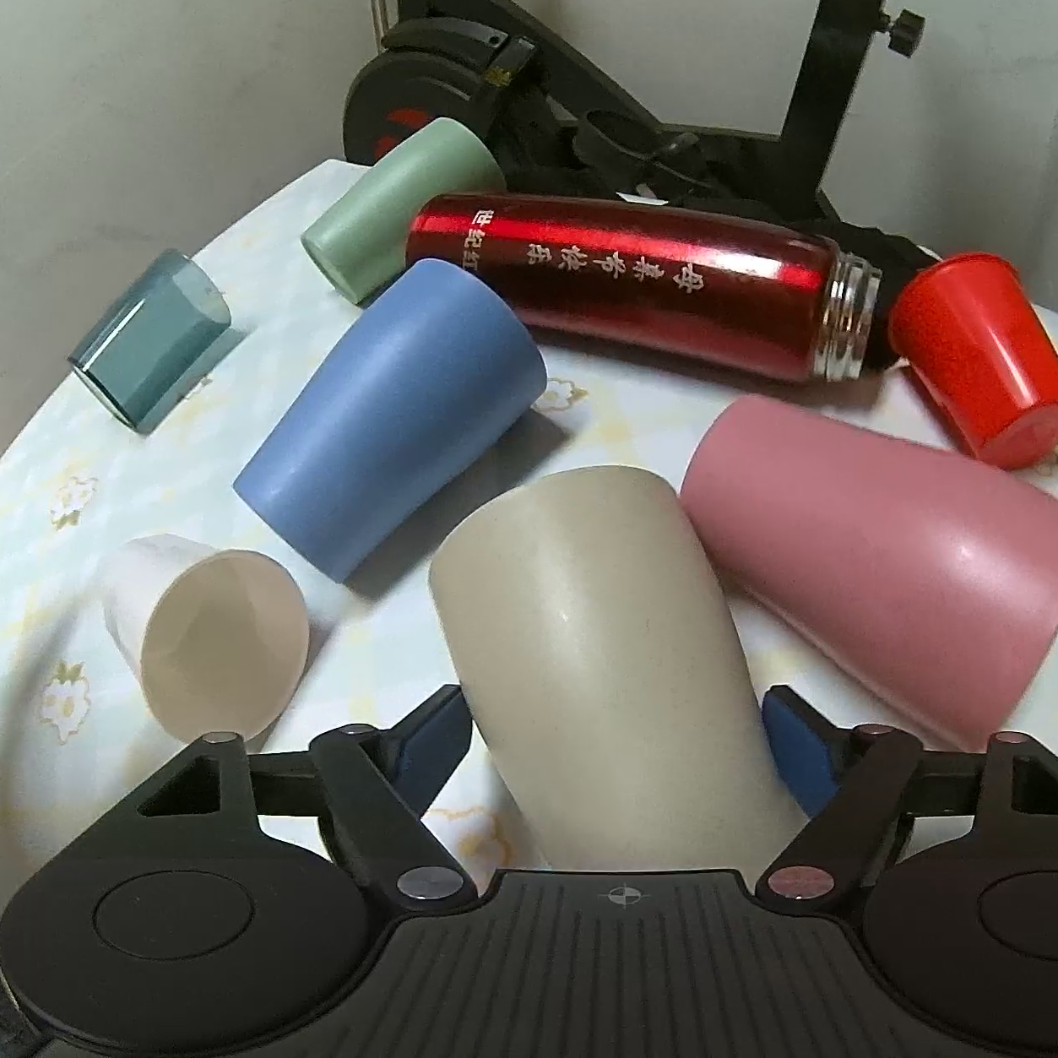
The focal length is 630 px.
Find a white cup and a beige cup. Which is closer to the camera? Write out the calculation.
White cup: pixel (207, 629), depth ≈ 15.6 cm
Beige cup: pixel (592, 640), depth ≈ 12.2 cm
Depths: 12.2 < 15.6
Closer to the camera: beige cup
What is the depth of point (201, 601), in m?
0.153
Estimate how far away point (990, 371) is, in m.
0.184
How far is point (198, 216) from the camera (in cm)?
77.2
